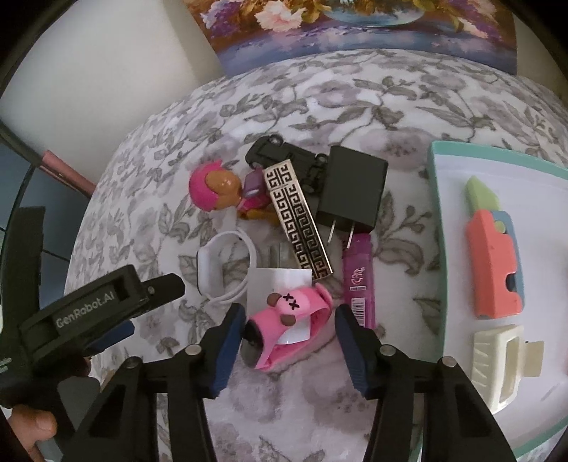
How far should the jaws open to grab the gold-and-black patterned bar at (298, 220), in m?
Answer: 0.020 metres
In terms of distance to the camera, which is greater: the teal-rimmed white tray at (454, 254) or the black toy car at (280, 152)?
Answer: the black toy car
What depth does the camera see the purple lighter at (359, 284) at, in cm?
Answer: 12.6 centimetres
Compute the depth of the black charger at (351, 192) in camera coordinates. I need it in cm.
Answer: 12.6 centimetres
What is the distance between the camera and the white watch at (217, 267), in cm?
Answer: 16.8 centimetres
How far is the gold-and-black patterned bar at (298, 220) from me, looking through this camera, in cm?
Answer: 13.3 centimetres
